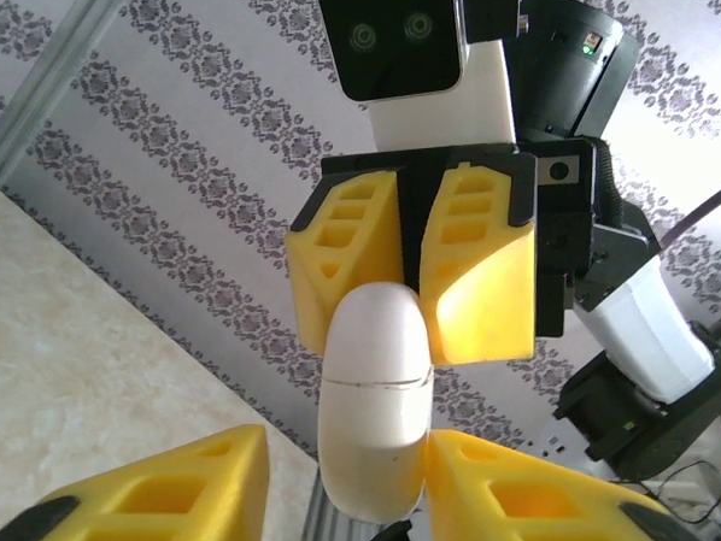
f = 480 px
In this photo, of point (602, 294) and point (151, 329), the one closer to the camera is point (602, 294).
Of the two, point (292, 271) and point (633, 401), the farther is point (633, 401).
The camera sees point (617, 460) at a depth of 410 mm.
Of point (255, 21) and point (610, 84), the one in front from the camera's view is point (610, 84).
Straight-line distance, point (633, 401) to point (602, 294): 190 mm.
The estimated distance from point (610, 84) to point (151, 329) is 648 mm.
